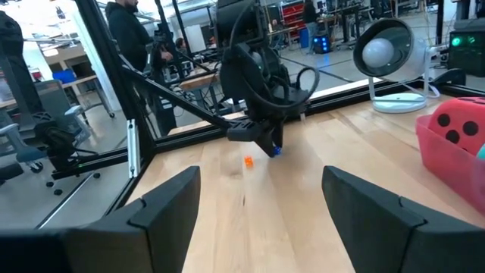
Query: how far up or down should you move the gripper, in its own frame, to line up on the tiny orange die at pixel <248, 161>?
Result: Down: 16 centimetres.
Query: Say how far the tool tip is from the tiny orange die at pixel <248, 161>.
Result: Approximately 38 centimetres.
